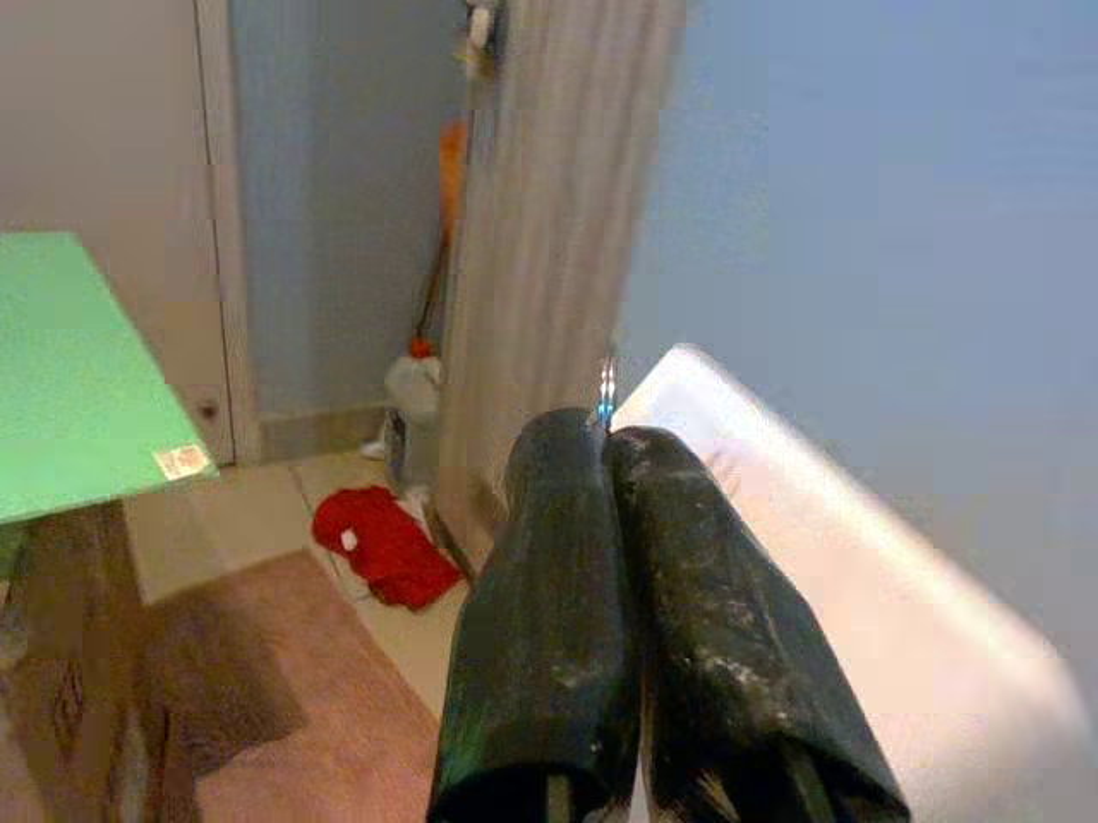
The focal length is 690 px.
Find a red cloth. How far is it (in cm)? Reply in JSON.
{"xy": [395, 556], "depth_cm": 104.8}
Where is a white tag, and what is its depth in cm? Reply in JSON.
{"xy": [184, 462], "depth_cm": 41.5}
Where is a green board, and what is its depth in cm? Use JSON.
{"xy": [90, 410], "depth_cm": 43.6}
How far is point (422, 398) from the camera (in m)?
1.104
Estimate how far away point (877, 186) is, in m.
0.262
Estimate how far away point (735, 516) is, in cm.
7.1
